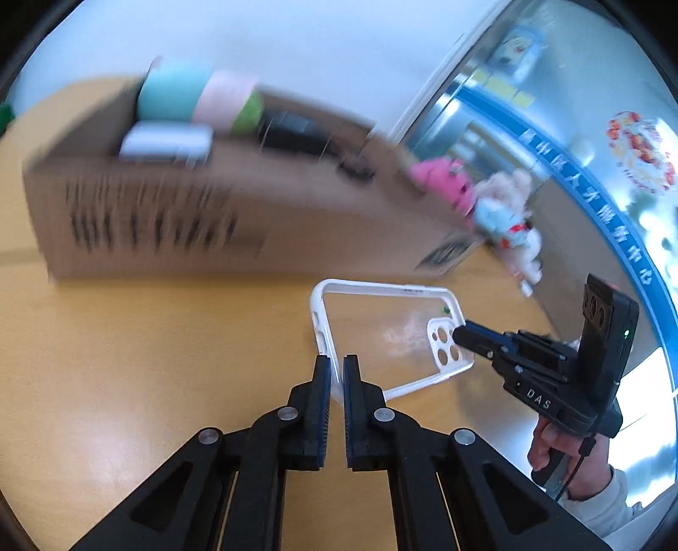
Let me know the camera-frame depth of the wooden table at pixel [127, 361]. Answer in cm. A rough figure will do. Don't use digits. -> Eleven centimetres
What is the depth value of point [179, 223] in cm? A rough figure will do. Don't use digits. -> Eleven centimetres
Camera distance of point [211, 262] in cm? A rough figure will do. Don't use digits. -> Fifteen centimetres
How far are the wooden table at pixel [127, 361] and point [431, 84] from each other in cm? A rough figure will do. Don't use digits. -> One hundred twenty-seven centimetres
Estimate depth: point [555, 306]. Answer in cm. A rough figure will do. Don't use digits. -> Sixty-three centimetres
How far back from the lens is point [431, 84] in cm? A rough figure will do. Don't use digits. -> Eighty centimetres
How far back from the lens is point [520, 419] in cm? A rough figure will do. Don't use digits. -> Twenty-six centimetres
